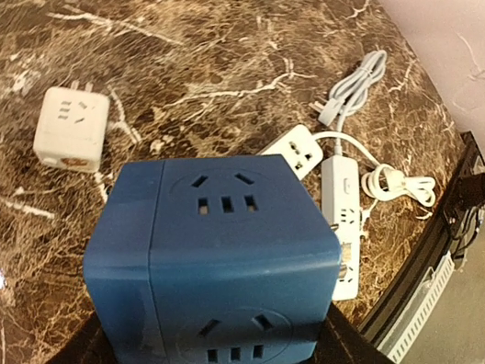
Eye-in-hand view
[request] In which vertical direction within the image would the gripper move away from the dark blue socket cube at (212, 265)?
[reply] down
[request] Would you say the white power strip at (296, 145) or the white cube adapter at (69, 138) is closer to the gripper's fingertips?
[reply] white cube adapter
[request] Which side is the white cube adapter on compared to the dark blue socket cube at (212, 265) in the image, right or left?
[reply] left
[request] Using the white power strip as the baseline, is the dark blue socket cube at (212, 265) farther from the camera or closer to it?
[reply] closer
